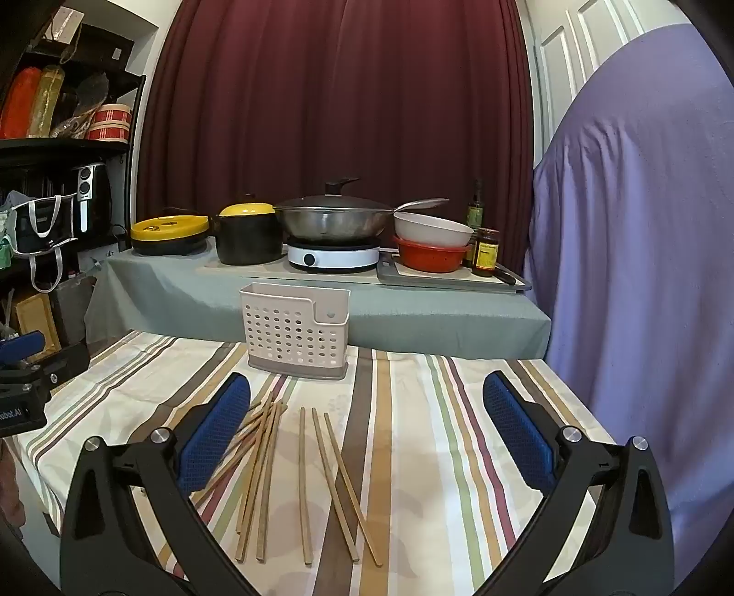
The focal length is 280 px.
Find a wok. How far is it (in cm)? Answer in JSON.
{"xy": [325, 218], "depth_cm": 62.7}
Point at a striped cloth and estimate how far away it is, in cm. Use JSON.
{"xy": [447, 501], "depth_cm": 24.4}
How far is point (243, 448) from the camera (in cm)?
30.0
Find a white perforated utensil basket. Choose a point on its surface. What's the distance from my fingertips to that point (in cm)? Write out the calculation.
Where the fingertips would meet: at (369, 373), depth ≈ 12.9 cm
White perforated utensil basket: at (294, 325), depth ≈ 45.2 cm
Forward = object depth - fingertip depth = 45.2 - 12.9 = 32.3 cm
Right of the fingertips ≈ -12.1 cm
Down from the fingertips ≈ 1.3 cm
Straight-line distance = sqrt(forward^2 + right^2 + down^2) = sqrt(32.3^2 + (-12.1)^2 + 1.3^2) = 34.5 cm
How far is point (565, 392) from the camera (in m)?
0.427
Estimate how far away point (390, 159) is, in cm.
100.8
